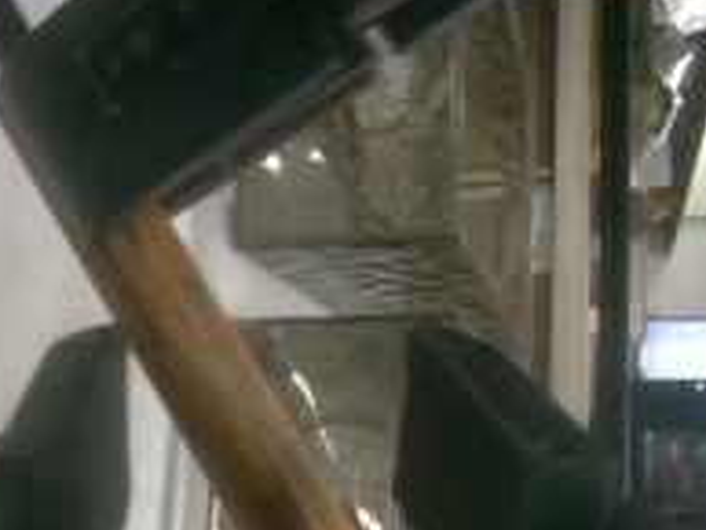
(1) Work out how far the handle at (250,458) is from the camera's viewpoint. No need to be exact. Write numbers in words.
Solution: Ten centimetres
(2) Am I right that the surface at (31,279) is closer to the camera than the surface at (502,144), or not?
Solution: Yes
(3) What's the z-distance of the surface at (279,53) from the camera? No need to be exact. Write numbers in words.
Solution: Eight centimetres
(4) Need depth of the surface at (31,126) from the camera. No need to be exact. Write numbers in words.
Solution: Nine centimetres
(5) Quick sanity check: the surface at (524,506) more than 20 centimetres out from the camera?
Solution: No
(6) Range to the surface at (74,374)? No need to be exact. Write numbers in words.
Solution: Nine centimetres
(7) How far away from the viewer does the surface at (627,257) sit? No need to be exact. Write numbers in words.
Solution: One hundred seventeen centimetres
